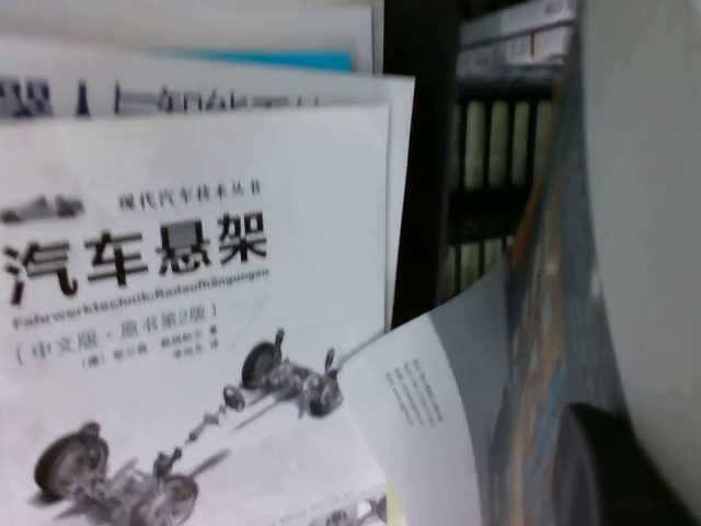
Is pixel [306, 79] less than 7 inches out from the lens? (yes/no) No
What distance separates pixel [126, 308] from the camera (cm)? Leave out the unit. 26.4
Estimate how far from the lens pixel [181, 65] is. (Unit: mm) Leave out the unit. 279
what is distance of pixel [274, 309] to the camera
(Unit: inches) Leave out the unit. 11.8
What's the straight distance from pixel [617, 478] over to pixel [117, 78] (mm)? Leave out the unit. 240
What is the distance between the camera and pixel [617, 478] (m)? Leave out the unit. 0.087
